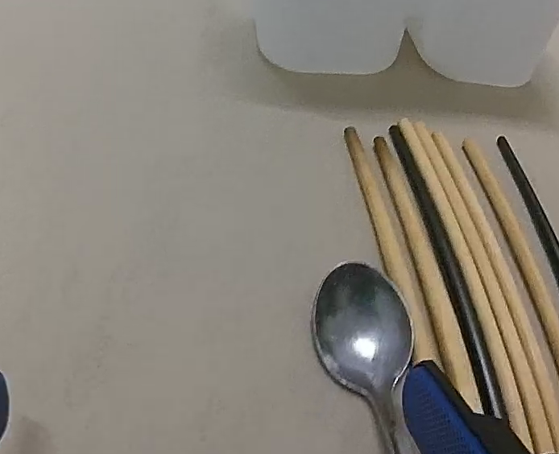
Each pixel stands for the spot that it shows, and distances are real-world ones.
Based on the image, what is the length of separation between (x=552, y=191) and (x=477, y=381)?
3.66 inches

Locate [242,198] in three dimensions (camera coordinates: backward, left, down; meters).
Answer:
(-0.169, 0.012, -0.010)

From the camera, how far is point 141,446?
119 millimetres

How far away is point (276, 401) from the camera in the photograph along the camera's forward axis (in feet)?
0.42

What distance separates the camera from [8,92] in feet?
0.64

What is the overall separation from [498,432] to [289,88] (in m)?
0.16

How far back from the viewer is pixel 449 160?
0.18 metres

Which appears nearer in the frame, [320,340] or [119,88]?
[320,340]

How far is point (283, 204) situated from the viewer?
0.17 m

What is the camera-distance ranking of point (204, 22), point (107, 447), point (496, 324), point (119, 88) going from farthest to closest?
1. point (204, 22)
2. point (119, 88)
3. point (496, 324)
4. point (107, 447)

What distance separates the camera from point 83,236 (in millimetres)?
155

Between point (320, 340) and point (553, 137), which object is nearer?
point (320, 340)

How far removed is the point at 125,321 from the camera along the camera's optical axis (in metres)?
0.14

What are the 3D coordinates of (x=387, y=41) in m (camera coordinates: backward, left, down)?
(-0.202, -0.049, -0.080)

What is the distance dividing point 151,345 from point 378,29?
153 mm

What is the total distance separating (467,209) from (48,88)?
0.18 meters

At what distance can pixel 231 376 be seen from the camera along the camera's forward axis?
13.3cm

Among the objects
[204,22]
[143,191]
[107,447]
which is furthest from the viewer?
[204,22]

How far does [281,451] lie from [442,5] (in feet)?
0.61

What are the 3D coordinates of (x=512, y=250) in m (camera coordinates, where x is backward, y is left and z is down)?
(-0.166, -0.085, 0.009)

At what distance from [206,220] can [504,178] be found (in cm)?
11.9

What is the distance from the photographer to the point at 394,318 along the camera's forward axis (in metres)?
0.13

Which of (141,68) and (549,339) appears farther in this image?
(141,68)
